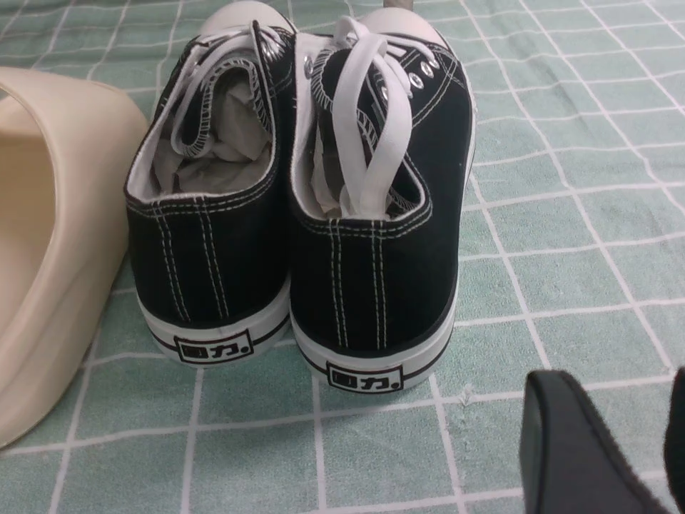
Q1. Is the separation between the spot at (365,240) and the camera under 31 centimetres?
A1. yes

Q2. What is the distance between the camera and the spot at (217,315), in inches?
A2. approximately 9.8 inches

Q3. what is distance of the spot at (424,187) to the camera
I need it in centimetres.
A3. approximately 21.3 centimetres

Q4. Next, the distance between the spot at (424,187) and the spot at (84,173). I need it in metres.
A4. approximately 0.176 metres

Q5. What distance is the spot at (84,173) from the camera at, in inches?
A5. approximately 12.1 inches

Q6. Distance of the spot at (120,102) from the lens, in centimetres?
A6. approximately 37.1 centimetres

